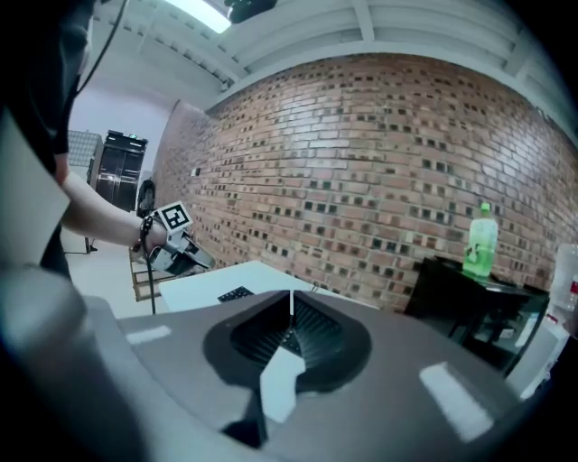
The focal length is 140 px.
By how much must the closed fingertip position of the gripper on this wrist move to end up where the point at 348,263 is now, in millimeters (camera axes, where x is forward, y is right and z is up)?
(525, 291, -128)

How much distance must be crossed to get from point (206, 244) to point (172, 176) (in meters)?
2.119

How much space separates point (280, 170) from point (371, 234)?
64.6 centimetres

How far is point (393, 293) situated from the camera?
51.7 centimetres

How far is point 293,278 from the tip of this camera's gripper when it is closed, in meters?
0.695

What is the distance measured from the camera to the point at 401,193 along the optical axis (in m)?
0.515

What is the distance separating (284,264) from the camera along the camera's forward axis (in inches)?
31.81

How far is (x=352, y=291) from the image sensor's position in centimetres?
61.3

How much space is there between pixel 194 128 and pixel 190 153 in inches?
22.33

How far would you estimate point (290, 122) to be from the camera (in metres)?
0.808

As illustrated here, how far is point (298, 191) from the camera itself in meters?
0.768

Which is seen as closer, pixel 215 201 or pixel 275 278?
pixel 275 278

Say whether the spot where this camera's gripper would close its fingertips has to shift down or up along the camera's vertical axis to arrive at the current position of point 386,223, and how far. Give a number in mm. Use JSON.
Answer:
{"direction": "up", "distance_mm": 66}

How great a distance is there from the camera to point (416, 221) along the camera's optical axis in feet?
1.580

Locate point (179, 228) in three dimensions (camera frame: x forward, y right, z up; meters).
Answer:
(0.253, -0.246, -0.006)

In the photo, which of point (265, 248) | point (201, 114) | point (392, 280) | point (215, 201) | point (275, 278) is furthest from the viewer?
point (201, 114)

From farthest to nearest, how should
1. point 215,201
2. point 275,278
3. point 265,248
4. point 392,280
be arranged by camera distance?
point 215,201, point 265,248, point 275,278, point 392,280

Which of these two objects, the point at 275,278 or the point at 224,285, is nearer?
the point at 224,285

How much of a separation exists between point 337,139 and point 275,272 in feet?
2.768

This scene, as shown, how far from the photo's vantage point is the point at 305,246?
74.2cm

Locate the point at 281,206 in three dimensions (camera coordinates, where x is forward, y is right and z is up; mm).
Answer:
(823, -56, 123)

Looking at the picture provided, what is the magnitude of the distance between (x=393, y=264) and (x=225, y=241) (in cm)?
117.3

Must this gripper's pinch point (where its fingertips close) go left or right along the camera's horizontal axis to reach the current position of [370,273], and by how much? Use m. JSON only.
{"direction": "right", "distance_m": 0.389}

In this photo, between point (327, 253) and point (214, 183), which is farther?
point (214, 183)

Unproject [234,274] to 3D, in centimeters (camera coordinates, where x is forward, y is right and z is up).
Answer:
(65.2, -28.9, -25.0)

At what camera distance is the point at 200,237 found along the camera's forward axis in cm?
133.5

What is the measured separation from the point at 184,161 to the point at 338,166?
2414 millimetres
